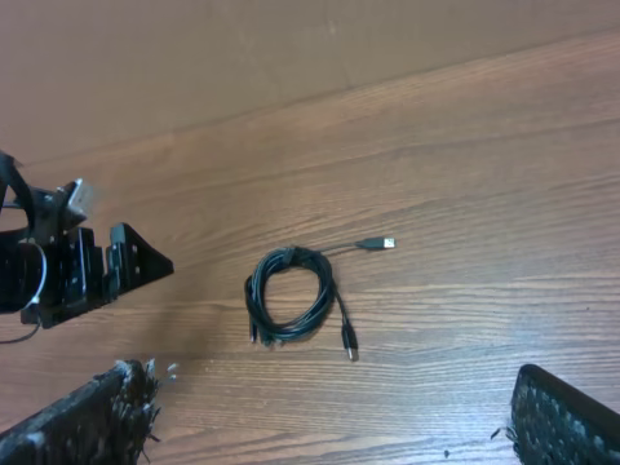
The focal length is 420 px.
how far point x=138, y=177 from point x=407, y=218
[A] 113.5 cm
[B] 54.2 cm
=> B
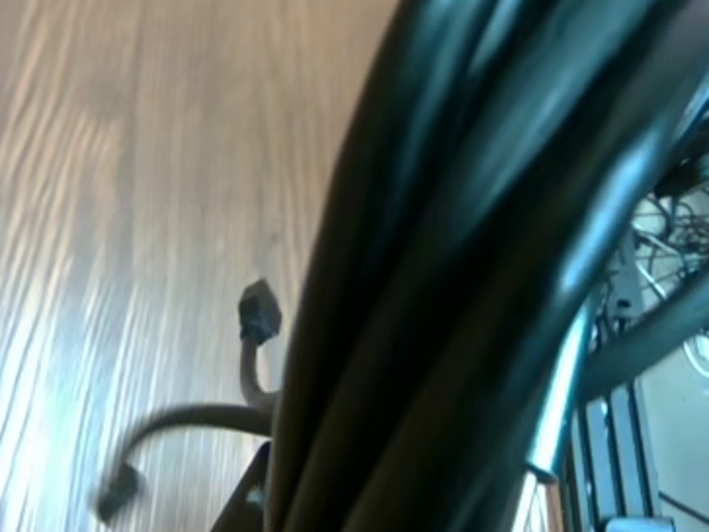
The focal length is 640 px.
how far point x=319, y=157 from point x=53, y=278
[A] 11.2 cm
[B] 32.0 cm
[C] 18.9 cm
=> C
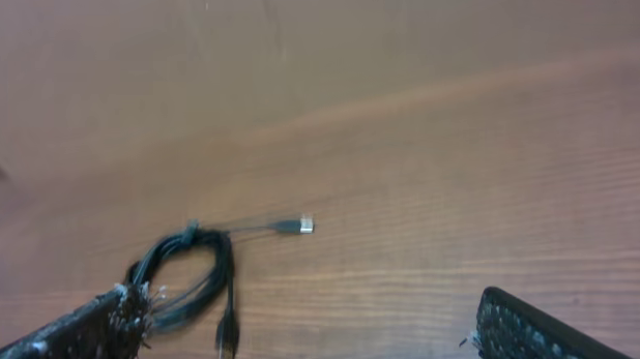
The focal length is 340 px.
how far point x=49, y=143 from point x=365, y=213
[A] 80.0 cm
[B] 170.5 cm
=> A
